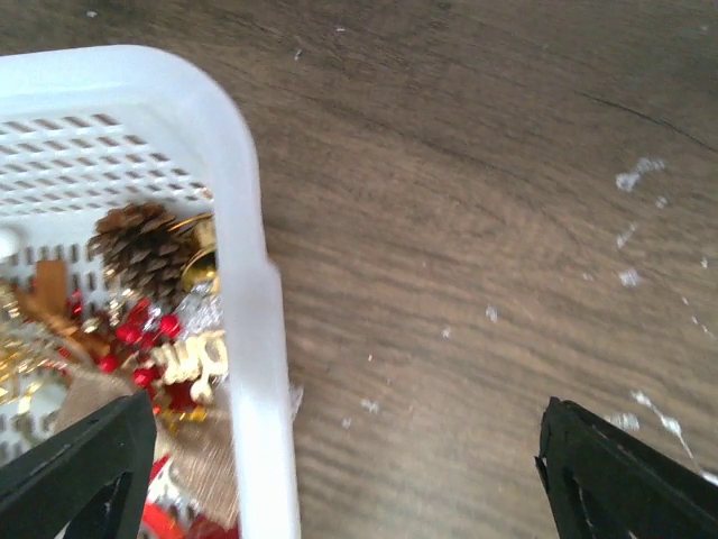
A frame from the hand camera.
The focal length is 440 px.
(1) Where along the depth axis is the point at <531, 440>, counting from the camera?
[A] 210 mm
[B] 113 mm
[C] 61 mm
Solution: [A]
(2) Where along the depth axis is the point at <421, 165>, counting from the camera?
[A] 123 mm
[B] 72 mm
[C] 42 mm
[D] 211 mm
Solution: [D]
(3) Where along the depth axis is the point at <127, 35>, counting from the camera?
[A] 477 mm
[B] 112 mm
[C] 231 mm
Solution: [C]
(4) Where along the depth axis is the point at <53, 519>, counting from the camera?
[A] 580 mm
[B] 60 mm
[C] 128 mm
[D] 273 mm
Solution: [B]
